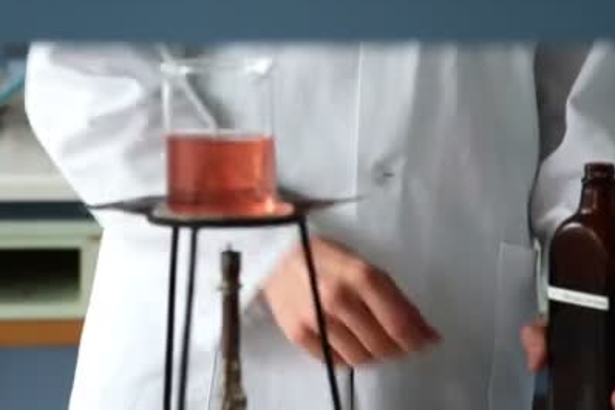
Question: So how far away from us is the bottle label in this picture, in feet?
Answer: About 6.0 ft

